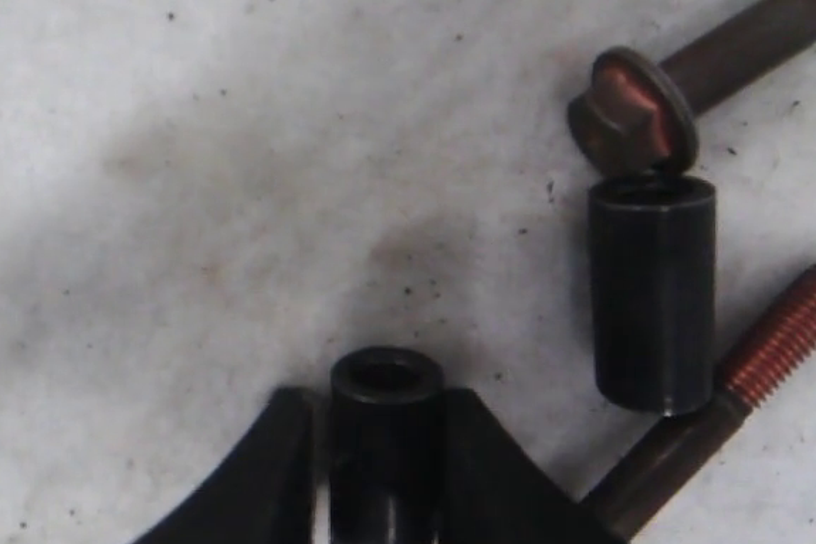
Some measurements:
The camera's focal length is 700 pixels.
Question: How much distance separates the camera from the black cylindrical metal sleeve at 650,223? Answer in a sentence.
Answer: The camera sees the black cylindrical metal sleeve at 650,223 at a depth of 99 millimeters.

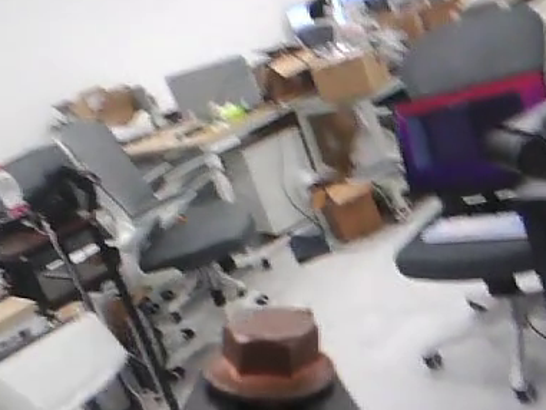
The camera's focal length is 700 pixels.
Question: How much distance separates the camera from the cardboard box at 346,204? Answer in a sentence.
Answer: The camera sees the cardboard box at 346,204 at a depth of 3593 millimeters.

